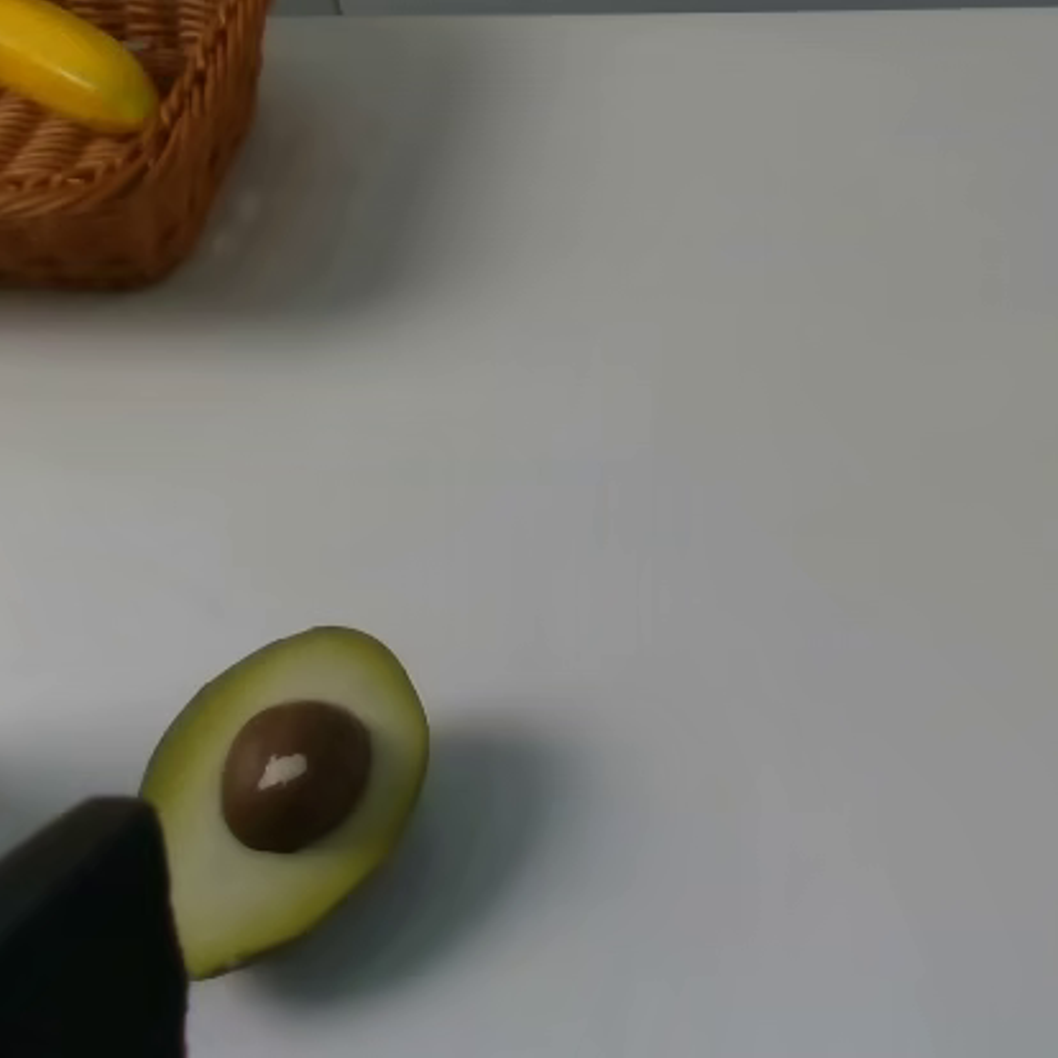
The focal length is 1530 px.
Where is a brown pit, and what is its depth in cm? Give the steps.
Position in the image: (287, 790)
Edges: (223, 776), (369, 776)
Apparent size = 369 - 223 = 146 px
True size ~ 3.5 cm
Distance from the camera = focal length * true size / apparent size = 1530 * 3.5 / 146 = 36.7 cm
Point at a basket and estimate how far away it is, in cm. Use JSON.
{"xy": [75, 190], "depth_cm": 49.9}
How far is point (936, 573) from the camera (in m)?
0.46
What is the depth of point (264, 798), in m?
0.38
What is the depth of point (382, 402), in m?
0.52
